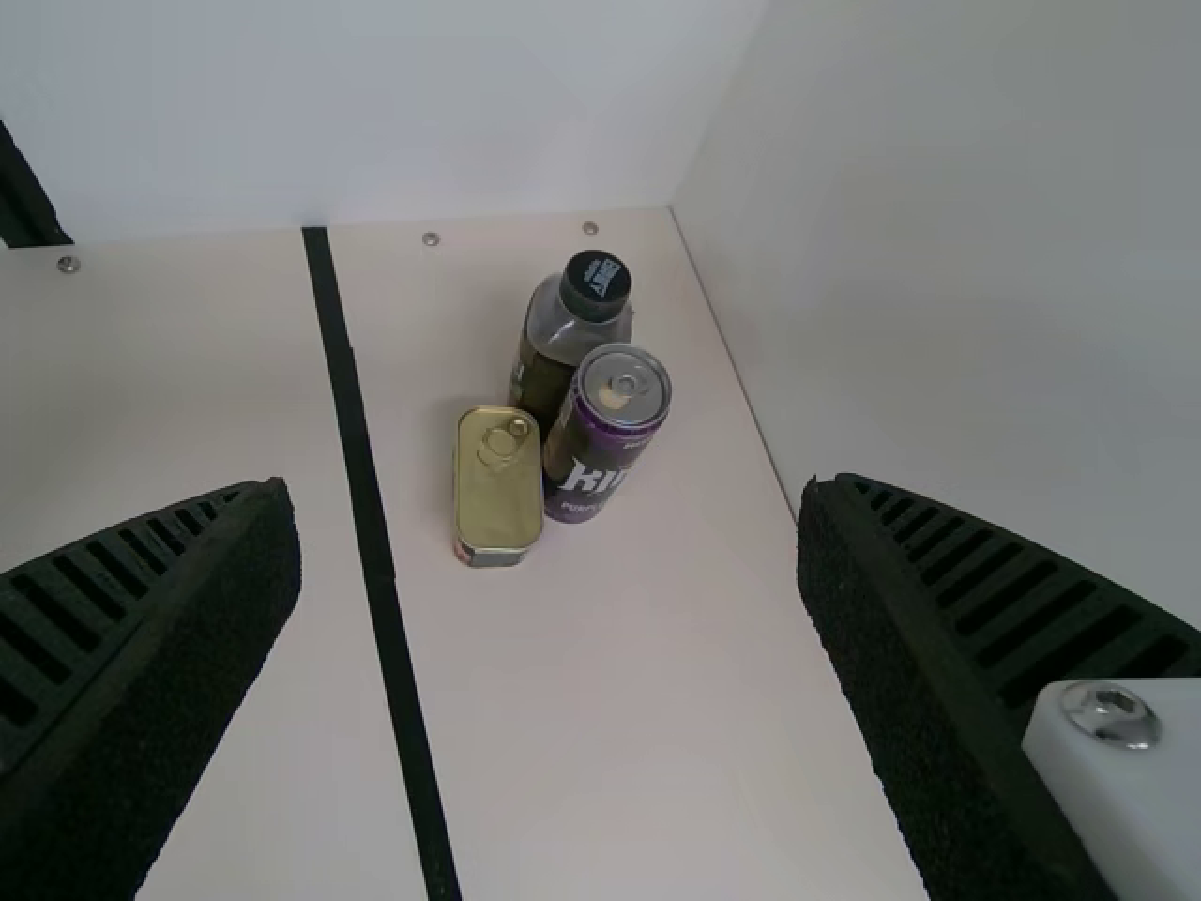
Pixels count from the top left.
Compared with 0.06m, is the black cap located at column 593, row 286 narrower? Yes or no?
yes
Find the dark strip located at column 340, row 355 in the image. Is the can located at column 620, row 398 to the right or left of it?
right
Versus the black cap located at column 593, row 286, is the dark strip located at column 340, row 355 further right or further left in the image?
left
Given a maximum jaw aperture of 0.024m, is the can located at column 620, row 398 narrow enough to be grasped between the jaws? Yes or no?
no
